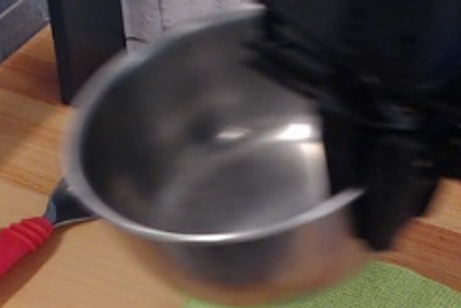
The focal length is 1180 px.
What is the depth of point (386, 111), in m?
0.334
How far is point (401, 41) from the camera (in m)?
0.305
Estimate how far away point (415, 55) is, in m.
0.305
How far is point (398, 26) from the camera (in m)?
0.302
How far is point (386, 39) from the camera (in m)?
0.308
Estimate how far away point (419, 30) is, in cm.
29.8
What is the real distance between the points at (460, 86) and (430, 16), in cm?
2.6
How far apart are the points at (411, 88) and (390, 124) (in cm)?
2.5
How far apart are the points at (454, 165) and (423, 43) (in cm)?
4.2
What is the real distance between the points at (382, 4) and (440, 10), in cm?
1.6
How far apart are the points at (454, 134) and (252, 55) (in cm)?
6.9
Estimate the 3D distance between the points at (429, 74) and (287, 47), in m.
0.056
